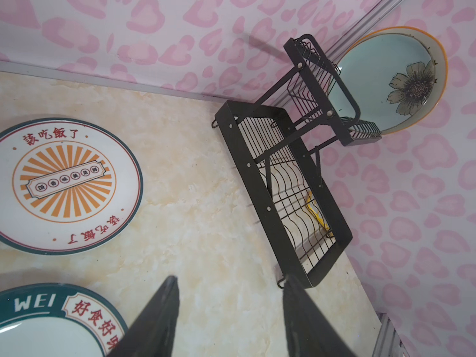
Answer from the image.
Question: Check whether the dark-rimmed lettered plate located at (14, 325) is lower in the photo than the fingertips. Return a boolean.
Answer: True.

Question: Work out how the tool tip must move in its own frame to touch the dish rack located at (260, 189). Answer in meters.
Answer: 0.068 m to the right; 0.155 m down; 0.315 m forward.

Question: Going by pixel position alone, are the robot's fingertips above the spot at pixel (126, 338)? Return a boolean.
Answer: True.

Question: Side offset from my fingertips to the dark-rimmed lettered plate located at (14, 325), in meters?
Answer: 0.205 m to the left.

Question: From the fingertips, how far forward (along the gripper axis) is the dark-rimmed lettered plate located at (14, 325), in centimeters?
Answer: About 6.0 cm.

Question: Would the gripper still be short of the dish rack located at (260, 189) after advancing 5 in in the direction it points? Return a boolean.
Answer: True

